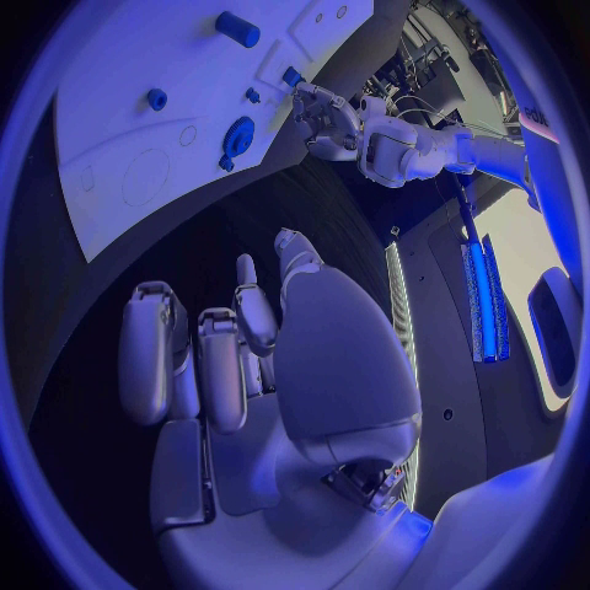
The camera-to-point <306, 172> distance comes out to 5.1 feet.
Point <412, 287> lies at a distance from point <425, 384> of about 3.3 feet.
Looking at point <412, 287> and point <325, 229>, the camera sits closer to point <325, 229>.
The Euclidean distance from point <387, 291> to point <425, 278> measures 1.7 feet.
